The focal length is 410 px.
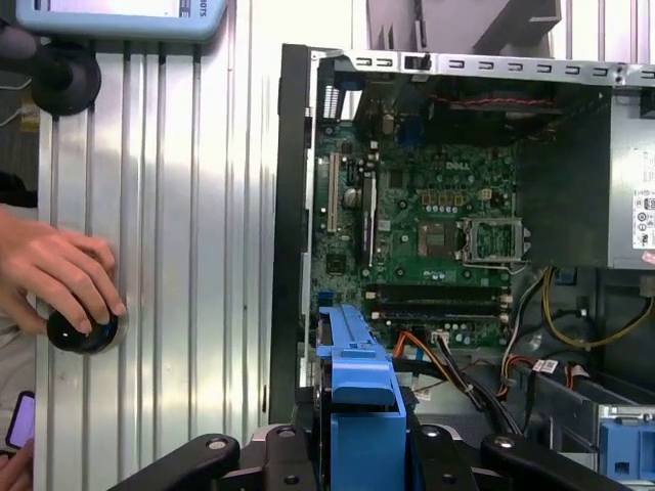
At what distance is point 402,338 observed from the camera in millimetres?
416

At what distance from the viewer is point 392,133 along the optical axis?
1.455ft

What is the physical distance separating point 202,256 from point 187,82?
7.95 inches

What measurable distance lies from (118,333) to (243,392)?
0.500 feet

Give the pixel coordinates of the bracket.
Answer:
[358,384]

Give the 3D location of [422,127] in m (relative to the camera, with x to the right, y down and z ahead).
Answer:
(0.095, -0.120, 0.395)

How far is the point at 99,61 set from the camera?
1.522 feet

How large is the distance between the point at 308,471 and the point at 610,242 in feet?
1.049

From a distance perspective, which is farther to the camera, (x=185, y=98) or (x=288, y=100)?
(x=185, y=98)

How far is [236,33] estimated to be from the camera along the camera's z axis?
0.470 meters

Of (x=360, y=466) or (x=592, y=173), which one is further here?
(x=592, y=173)

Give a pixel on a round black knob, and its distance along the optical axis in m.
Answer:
(75, 339), 0.402 m

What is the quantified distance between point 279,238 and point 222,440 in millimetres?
190

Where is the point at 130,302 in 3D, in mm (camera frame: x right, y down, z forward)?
(-221, 59, 458)

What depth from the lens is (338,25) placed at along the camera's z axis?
18.65 inches

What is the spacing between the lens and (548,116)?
324mm

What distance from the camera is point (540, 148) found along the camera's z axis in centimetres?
41.5

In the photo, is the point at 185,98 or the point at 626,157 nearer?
the point at 626,157

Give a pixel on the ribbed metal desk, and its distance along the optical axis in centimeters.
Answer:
(185, 257), 46.2 centimeters

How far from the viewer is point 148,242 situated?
46.1cm
